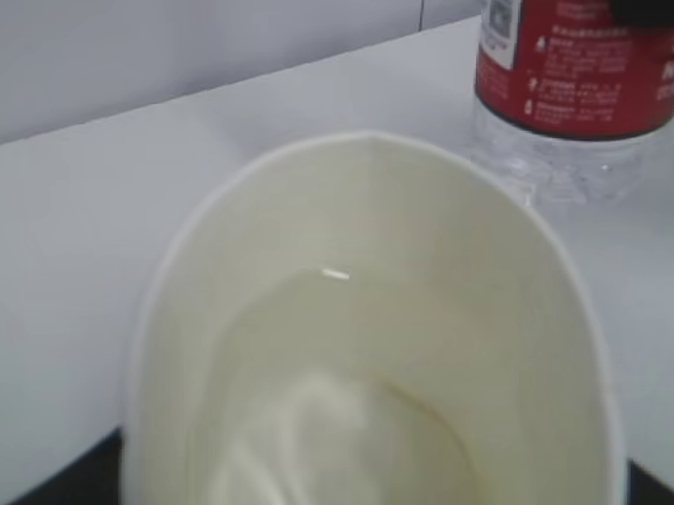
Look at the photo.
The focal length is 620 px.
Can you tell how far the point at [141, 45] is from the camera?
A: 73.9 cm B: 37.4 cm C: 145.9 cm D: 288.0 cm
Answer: B
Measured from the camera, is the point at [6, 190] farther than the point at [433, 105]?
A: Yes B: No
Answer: B
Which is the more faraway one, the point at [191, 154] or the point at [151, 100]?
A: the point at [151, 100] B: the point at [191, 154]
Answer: A
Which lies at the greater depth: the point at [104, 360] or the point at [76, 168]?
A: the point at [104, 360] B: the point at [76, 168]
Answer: B
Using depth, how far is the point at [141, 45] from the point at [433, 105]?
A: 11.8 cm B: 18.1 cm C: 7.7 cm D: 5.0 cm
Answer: B
